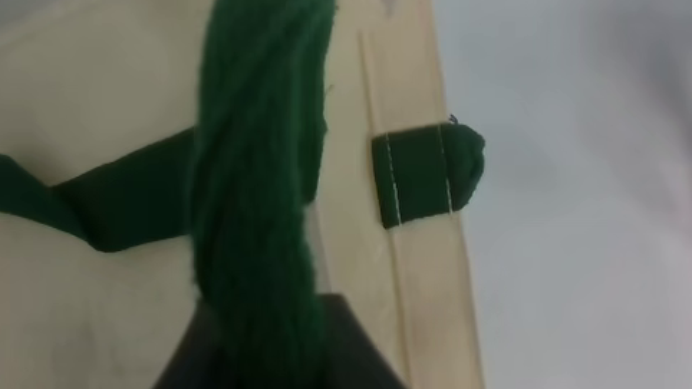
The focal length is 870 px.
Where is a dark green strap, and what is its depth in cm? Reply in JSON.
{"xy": [429, 167], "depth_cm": 48.1}
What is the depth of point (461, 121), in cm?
50.3
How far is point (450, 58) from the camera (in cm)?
51.1
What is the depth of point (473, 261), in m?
0.485
